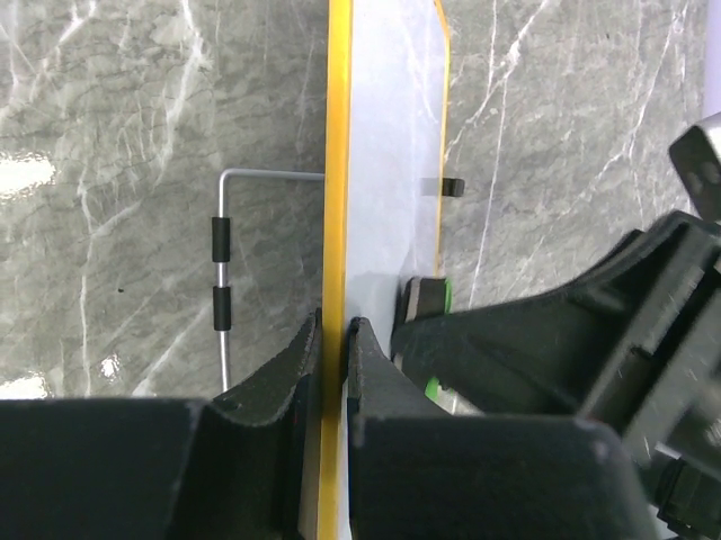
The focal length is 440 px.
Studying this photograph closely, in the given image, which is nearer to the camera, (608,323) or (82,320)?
(608,323)

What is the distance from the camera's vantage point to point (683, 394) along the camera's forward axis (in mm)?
144

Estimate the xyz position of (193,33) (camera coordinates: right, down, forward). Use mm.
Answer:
(-90, -131, 238)

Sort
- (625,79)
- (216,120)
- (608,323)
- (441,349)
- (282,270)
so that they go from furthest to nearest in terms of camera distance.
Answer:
(625,79), (282,270), (216,120), (441,349), (608,323)

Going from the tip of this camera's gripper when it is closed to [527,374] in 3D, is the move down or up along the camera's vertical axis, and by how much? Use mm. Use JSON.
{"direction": "down", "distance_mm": 23}

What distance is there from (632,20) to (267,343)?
49.3 centimetres

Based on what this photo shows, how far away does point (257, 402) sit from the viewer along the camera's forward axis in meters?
0.08

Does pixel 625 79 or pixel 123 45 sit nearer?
pixel 123 45

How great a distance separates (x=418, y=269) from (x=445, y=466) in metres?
0.21

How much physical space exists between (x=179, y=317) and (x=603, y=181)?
44.2cm

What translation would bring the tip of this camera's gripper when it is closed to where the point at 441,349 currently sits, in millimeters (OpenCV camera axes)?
(42, 16, 42)

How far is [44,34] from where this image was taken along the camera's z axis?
8.09 inches

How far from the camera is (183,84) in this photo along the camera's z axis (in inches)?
9.44

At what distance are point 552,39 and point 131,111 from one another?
0.36 metres

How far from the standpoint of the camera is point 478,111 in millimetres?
358

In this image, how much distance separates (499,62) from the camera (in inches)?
14.28

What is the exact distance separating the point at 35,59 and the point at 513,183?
34.6 centimetres

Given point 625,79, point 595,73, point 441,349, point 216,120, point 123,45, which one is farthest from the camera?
point 625,79

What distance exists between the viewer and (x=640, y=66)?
1.565ft

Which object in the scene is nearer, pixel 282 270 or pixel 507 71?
pixel 282 270

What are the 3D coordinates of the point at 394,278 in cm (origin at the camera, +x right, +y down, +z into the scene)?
(1.5, 0.2, 18.9)

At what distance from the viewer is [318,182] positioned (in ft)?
0.96

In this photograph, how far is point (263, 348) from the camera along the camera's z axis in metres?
0.29

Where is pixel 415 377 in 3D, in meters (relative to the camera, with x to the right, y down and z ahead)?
(0.025, 0.046, 0.195)

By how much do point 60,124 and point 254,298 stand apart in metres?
0.14

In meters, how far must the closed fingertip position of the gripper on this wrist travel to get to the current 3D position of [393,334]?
0.06

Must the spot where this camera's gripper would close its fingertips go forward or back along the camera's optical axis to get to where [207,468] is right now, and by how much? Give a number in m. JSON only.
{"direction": "back", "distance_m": 0.113}
